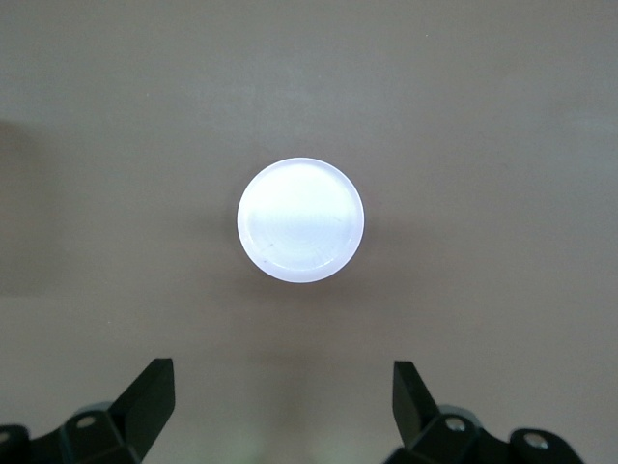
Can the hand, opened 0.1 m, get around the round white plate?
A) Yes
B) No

B

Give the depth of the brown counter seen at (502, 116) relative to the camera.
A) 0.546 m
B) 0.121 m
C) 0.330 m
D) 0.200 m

A

